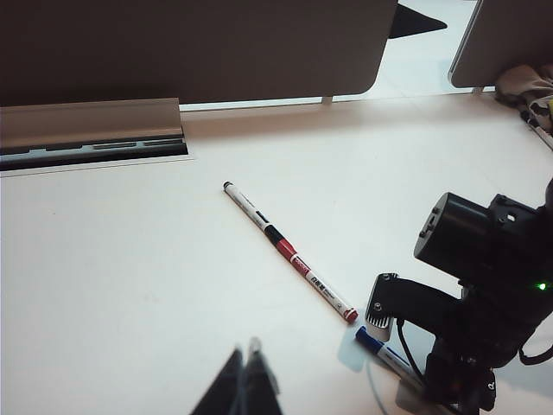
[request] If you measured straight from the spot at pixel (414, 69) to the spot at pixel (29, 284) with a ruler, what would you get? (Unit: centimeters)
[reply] roughly 98.7 centimeters
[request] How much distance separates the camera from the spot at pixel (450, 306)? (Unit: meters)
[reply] roughly 0.359 meters
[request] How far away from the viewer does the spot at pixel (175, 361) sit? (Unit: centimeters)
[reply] roughly 42.1 centimeters
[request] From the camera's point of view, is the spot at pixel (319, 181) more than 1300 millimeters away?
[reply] no
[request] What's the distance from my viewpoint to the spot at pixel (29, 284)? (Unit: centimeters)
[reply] roughly 47.2 centimeters
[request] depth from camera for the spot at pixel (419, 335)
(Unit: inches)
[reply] roughly 18.6 inches
